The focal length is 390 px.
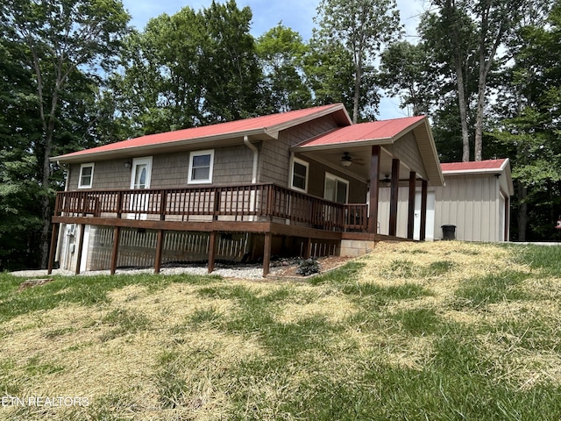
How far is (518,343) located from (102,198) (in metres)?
11.3

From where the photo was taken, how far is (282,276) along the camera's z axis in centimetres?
702

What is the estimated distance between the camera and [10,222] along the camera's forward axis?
60.3 feet

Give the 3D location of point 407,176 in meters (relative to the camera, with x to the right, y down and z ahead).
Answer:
(4.50, -1.20, 13.88)

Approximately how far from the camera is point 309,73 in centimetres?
2905

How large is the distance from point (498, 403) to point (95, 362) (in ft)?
10.6

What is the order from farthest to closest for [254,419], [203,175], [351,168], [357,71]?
[357,71], [351,168], [203,175], [254,419]

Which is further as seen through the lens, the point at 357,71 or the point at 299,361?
the point at 357,71

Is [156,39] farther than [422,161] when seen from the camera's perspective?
Yes

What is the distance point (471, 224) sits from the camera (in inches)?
587

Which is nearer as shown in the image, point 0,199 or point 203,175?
point 203,175

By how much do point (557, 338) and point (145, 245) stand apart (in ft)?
39.5

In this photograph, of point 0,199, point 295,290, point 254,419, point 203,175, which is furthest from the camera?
point 0,199

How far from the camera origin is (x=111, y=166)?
1423cm

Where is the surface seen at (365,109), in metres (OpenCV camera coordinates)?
(6.58, -7.80, 30.09)

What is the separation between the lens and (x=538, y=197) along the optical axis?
23.0 meters

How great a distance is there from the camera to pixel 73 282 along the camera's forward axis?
7.63 meters

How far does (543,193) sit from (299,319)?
24.2 m

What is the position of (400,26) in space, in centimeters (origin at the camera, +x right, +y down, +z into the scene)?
(873, -1340, 2852)

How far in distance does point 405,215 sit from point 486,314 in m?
12.2

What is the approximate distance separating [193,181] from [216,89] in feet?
59.6

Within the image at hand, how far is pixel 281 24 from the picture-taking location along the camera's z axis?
29.9m

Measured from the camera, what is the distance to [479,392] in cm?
246
